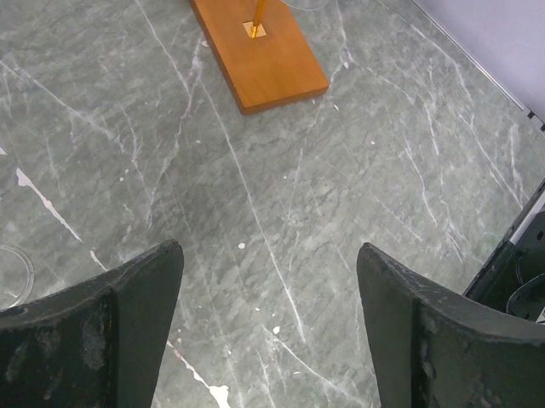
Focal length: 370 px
Is the separation between the surface at (353, 135) and the camera under 30 inches? Yes or no?
Answer:
Yes
Of the surface at (375, 111) and the surface at (68, 101), is the latter farther from the camera? Yes or no?
Answer:
No
I want to know how far the surface at (55, 262) is from the camera. (in inches) Digits only.
Answer:
14.0
Which is further into the scene, the surface at (181, 232) or the surface at (367, 160)?
Answer:
surface at (367, 160)
What's the range from the camera to the surface at (310, 27)? (in inches) Digits only.
Answer:
20.6
In the actual world, the surface at (55, 262) is how far from the surface at (181, 232)? (in inches) Digits only.
Answer:
4.7
